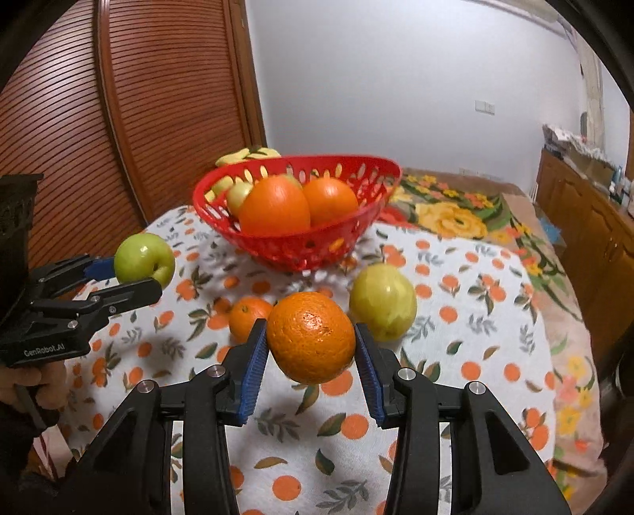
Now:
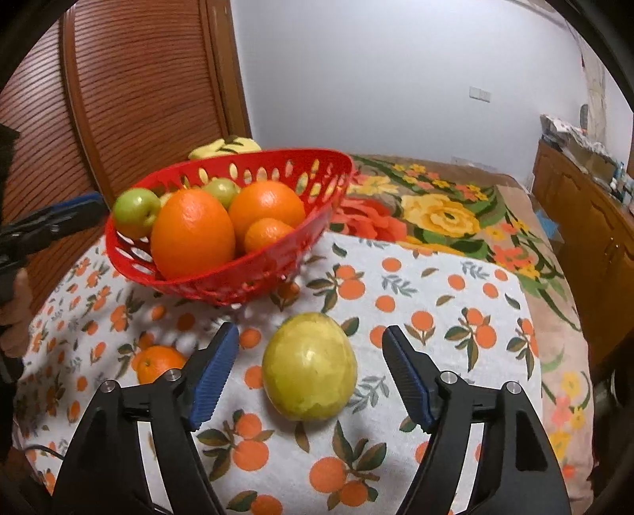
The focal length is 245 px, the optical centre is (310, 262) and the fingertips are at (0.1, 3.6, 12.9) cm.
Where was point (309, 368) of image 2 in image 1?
[392, 291]
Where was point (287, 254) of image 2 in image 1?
[352, 229]
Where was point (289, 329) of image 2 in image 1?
[371, 269]
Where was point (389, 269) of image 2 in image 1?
[421, 247]
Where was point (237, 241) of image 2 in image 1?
[311, 218]
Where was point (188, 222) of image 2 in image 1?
[278, 197]
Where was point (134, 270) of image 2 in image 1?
[230, 232]
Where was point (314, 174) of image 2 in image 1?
[361, 176]
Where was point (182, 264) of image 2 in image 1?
[275, 229]
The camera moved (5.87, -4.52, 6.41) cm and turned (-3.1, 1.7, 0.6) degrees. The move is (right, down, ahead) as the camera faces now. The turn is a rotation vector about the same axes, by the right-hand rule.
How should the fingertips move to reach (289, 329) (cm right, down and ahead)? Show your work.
Match in image 1: (371, 269)
Lens distortion: small
Without the rotation = (371, 269) rotated by (3.1, -1.7, -0.6) degrees = (363, 255)
Shift in x = 363 - 289 = 74 px
Pixels from centre = 363 - 310 = 53 px
Depth = (focal length * move right - pixels from centre * move ahead) / shift = (245 * 5.87 - 53 * 6.41) / 74 = (1438.15 - 339.73) / 74 = 1098.42 / 74 = 14.8 cm
Right of the camera = (x - centre x) * depth / focal length = (289 - 310) * 14.8 / 245 = -1.3 cm
Down from the camera = (y - centre y) * depth / focal length = (329 - 262) * 14.8 / 245 = 4.0 cm
From the fingertips = (right, down, depth) - fingertips = (-1.3, 4.0, 14.8) - (0.1, 3.6, 12.9) = (-1.4, 0.4, 1.9) cm
If I closed now, would that point be between the fingertips? no
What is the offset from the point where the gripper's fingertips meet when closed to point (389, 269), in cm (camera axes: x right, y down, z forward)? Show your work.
Match in image 1: (421, 247)
Lens distortion: too large to triangulate
Depth ~ 24.4 cm
Right of the camera ~ 8.2 cm
Down from the camera ~ 0.7 cm
From the fingertips = (right, down, depth) - fingertips = (8.2, 0.7, 24.4) - (0.1, 3.6, 12.9) = (8.1, -2.9, 11.5) cm
If I closed now, would that point be between the fingertips? no
